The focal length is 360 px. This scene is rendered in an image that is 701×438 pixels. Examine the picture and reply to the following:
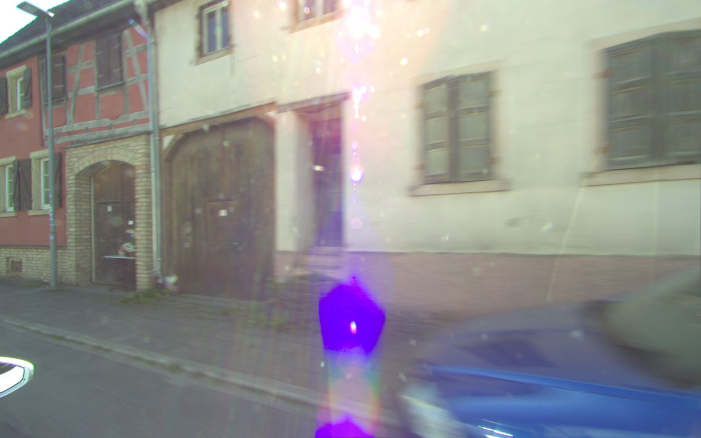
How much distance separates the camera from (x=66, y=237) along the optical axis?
924cm

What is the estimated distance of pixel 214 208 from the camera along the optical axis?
731cm

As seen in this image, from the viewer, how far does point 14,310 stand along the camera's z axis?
22.0 feet

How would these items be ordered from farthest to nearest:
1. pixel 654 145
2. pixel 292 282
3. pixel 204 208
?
pixel 204 208 → pixel 292 282 → pixel 654 145

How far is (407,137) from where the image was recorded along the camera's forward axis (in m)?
5.26

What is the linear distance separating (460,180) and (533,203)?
940 mm

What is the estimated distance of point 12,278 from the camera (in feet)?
33.9

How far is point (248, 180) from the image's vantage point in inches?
273

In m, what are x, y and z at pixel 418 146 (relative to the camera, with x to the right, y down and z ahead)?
(0.98, -1.09, 5.17)

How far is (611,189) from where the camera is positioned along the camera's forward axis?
4.21 m

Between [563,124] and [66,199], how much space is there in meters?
11.0

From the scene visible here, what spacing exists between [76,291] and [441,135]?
8558 mm

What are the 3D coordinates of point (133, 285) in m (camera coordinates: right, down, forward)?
(-4.84, 1.29, 8.00)

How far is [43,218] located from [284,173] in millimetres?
7825

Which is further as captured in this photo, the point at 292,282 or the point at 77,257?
the point at 77,257

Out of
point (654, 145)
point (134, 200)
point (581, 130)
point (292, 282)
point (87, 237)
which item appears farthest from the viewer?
point (87, 237)

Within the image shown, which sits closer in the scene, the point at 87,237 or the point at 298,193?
the point at 298,193

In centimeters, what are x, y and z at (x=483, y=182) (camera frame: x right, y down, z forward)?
(178, -56, 482)

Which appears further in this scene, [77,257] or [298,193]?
[77,257]

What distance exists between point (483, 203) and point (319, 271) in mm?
2667

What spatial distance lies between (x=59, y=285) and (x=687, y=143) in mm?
12052

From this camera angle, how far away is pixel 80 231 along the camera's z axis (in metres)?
8.92

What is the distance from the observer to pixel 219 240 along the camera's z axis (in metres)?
7.30
